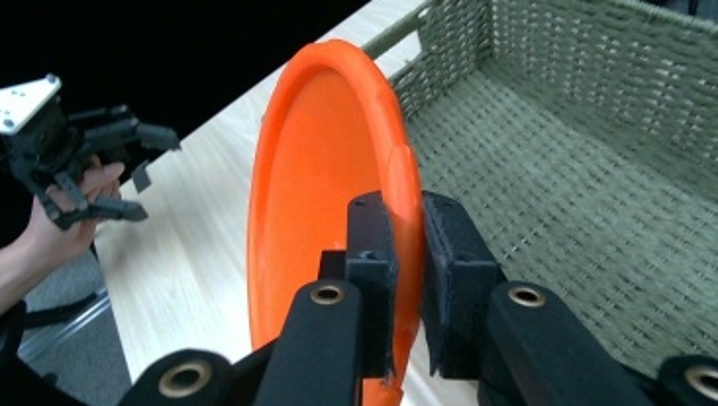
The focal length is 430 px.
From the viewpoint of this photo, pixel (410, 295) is 8 cm away.
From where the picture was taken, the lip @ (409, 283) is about 8 cm away.
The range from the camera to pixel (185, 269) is 46 cm.
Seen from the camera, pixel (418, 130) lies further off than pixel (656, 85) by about 13 cm.
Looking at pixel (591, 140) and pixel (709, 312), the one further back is pixel (591, 140).
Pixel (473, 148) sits 42 cm from the camera.
